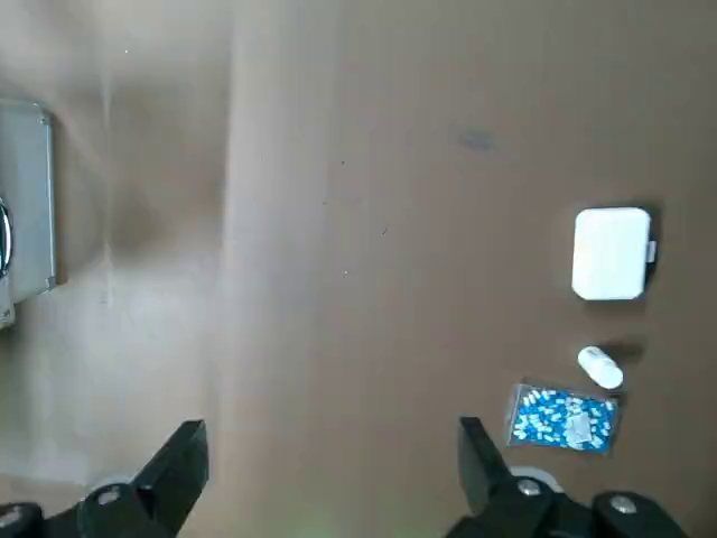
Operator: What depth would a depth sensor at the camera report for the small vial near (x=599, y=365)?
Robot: Roughly 53.5 cm.
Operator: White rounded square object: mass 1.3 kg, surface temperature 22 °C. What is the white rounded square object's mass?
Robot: 1.3 kg
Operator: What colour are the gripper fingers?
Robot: Black
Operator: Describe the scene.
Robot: A brownish surface is seen from above, with dark gripper parts along the bottom edge. On the right are a white rounded square object, a small white cylinder and a clear bag of blue and white pieces. Part of a grey case-like object shows at the left edge.
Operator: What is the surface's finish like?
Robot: Smooth with a soft sheen
